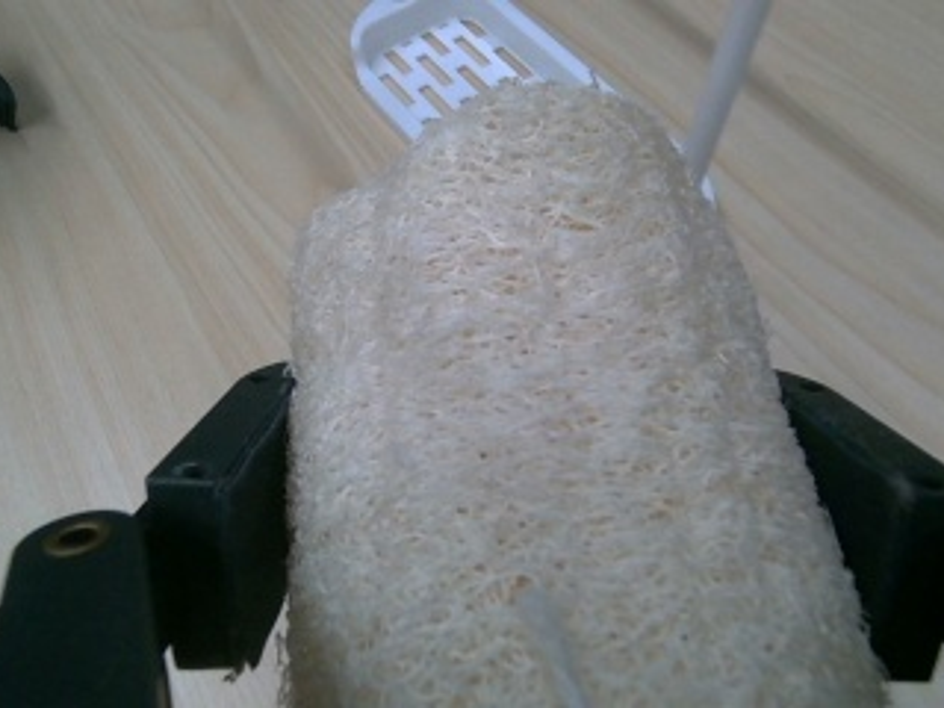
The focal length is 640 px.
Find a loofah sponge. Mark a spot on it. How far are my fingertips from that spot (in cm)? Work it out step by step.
Where the fingertips would meet: at (512, 391), depth ≈ 11.2 cm
Loofah sponge: at (547, 443), depth ≈ 6.4 cm
Ahead = object depth - fingertip depth = 6.4 - 11.2 = -4.8 cm
Right of the fingertips ≈ 0.0 cm
Down from the fingertips ≈ 0.2 cm
Straight-line distance = sqrt(ahead^2 + right^2 + down^2) = sqrt((-4.8)^2 + 0.0^2 + 0.2^2) = 4.8 cm
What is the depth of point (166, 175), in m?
0.25
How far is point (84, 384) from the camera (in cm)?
20.6
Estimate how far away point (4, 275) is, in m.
0.23
